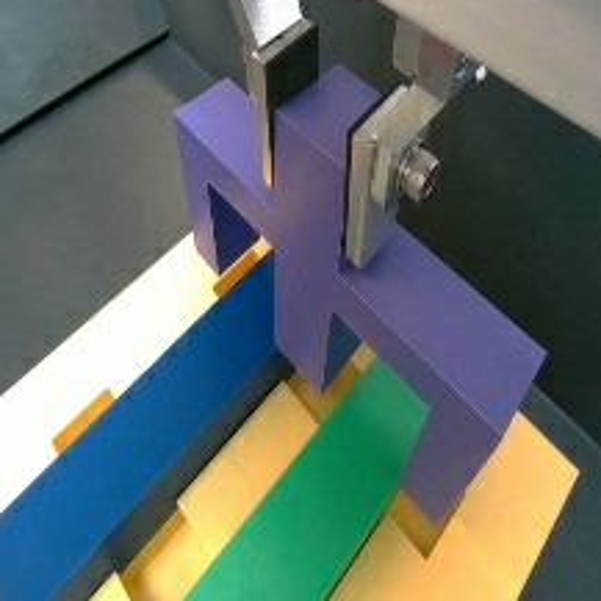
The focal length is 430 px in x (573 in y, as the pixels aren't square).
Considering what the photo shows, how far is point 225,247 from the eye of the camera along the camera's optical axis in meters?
0.23

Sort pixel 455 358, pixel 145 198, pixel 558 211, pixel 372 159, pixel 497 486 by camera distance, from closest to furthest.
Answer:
pixel 372 159 → pixel 455 358 → pixel 497 486 → pixel 558 211 → pixel 145 198

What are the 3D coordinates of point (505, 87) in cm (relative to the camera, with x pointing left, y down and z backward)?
(-11.7, -9.2, -24.3)

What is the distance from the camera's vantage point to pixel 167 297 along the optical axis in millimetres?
256

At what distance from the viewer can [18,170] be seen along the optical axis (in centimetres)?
37.3

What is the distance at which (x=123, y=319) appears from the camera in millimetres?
250

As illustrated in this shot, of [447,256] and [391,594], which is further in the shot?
[447,256]

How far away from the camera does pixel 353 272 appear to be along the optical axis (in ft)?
0.49

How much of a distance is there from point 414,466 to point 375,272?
0.06 metres

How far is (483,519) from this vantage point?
8.05 inches

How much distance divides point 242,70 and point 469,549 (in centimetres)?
33.5

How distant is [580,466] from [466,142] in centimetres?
16.9

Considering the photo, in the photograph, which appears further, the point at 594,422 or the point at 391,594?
the point at 594,422

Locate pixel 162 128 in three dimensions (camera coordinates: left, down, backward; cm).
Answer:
(12.8, -12.0, -39.8)

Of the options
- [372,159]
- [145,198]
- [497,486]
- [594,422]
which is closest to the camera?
[372,159]

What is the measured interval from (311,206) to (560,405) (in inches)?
9.17

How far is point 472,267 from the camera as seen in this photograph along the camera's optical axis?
0.983 feet

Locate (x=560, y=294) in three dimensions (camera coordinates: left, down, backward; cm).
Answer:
(-16.0, -0.3, -26.3)

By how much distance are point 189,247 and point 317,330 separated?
127mm

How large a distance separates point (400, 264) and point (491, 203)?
0.16 metres

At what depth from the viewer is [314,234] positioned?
14.8 cm

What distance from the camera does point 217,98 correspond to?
0.19 meters

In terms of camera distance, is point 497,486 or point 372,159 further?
point 497,486
